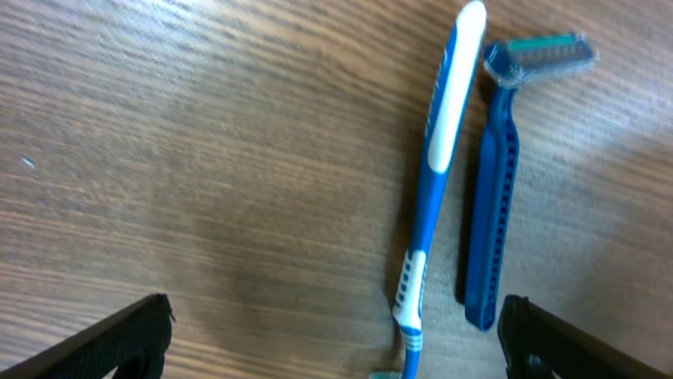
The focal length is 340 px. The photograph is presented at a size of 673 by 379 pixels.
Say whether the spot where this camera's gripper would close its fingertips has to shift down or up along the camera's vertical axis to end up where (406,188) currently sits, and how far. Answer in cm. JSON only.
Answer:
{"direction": "up", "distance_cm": 3.4}

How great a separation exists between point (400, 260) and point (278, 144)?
0.219 feet

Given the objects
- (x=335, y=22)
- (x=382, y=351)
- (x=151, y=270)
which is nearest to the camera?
(x=335, y=22)

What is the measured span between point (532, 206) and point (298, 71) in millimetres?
102

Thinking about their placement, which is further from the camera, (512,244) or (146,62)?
(512,244)

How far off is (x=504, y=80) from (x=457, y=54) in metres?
0.015

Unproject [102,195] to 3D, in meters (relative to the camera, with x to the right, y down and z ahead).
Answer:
(-0.081, 0.002, 0.116)

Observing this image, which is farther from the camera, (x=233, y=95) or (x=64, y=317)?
(x=64, y=317)

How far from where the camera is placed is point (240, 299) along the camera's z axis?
139 mm

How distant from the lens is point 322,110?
111 mm

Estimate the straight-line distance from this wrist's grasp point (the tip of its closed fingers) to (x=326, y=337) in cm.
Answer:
6.5

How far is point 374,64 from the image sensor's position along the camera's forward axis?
0.350ft

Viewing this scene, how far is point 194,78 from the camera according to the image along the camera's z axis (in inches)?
4.10

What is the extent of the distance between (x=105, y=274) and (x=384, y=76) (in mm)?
125

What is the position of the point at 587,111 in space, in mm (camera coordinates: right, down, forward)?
(88, -28, 119)

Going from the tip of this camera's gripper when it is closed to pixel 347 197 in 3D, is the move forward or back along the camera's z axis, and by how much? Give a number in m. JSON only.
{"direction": "forward", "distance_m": 0.029}

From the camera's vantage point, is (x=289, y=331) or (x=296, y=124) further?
(x=289, y=331)

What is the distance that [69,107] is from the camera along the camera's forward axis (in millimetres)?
104

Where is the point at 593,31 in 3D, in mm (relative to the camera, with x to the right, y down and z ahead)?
(82, -51, 108)

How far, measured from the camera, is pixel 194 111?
0.108m

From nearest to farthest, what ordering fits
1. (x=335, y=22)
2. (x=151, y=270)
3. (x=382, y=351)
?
(x=335, y=22) < (x=151, y=270) < (x=382, y=351)

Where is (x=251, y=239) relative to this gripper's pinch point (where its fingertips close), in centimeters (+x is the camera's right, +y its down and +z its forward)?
(-3.1, -1.5, 3.3)

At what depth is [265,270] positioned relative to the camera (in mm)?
134

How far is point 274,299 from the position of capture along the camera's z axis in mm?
141

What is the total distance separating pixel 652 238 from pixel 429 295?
9.8cm

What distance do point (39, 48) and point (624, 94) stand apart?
7.35 inches

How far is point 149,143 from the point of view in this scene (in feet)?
0.363
